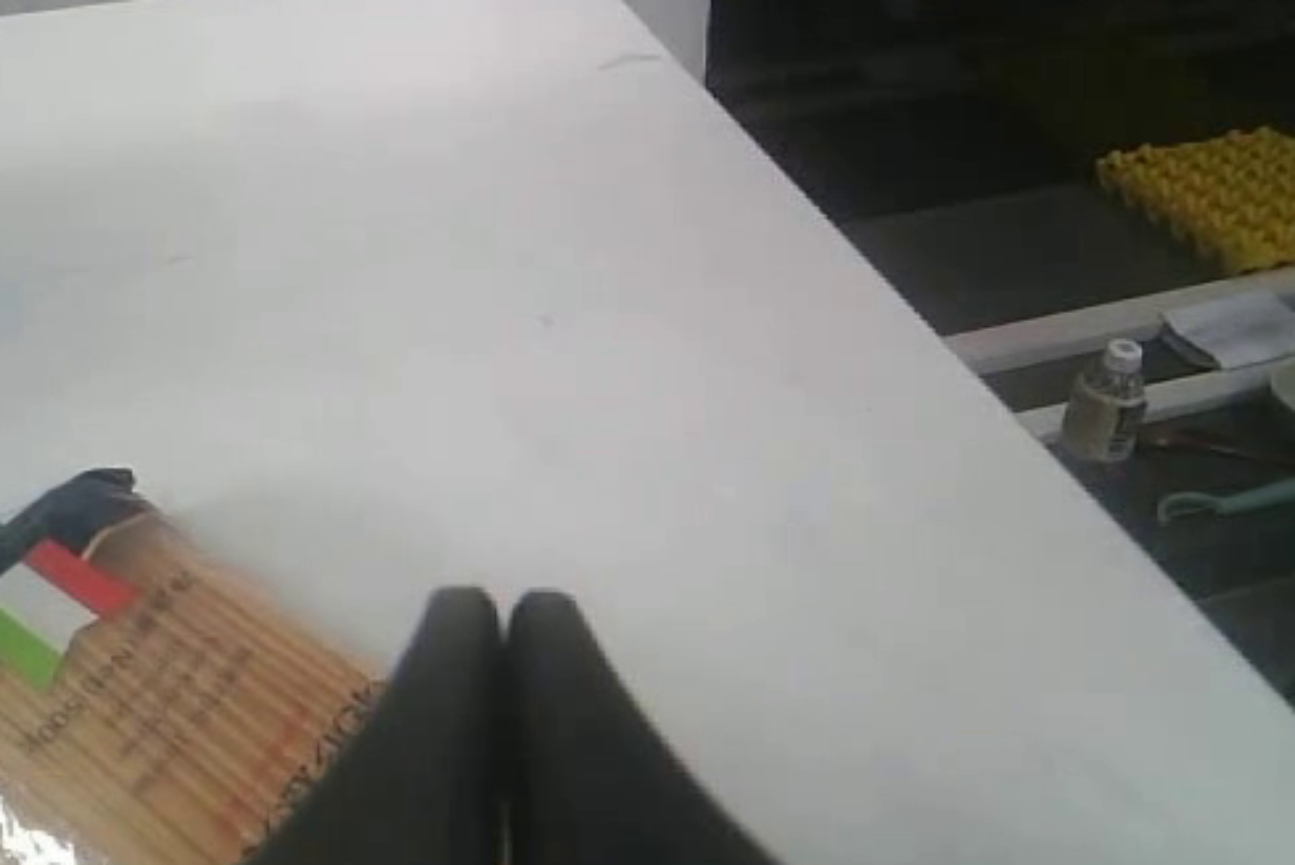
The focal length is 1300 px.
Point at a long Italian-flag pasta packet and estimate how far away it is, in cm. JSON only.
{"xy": [88, 702], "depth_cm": 30.1}
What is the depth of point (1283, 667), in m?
0.93
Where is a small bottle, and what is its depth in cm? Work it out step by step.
Position in the image: (1106, 408)
Opposite edges: (1089, 459), (1129, 339)
Size in pixels = sqrt((1129 - 1089)**2 + (459 - 339)**2) = 126 px
Actual size ~ 10.0 cm
Depth = focal length * actual size / size in pixels = 1300 * 10.0 / 126 = 103.2 cm
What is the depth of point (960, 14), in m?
1.85
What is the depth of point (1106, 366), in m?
1.03
